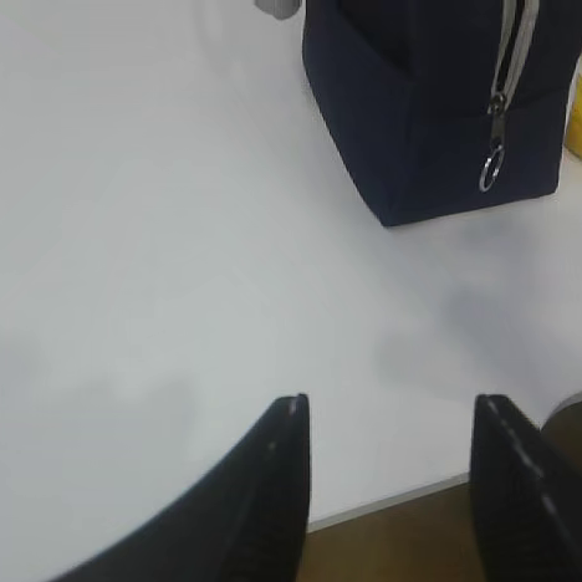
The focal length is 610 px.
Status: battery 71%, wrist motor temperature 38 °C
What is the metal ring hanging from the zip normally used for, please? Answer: Pulling the zip open or closed
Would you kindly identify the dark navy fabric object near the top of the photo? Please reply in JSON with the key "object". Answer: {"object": "bag"}
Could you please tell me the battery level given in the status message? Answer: 71%
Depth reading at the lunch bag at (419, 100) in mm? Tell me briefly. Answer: Approximately 358 mm.
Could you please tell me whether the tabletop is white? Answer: Yes, it is.
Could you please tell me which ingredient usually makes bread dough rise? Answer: Yeast
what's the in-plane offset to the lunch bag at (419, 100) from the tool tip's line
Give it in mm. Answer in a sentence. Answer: The offset is 19 mm to the right and 41 mm up.
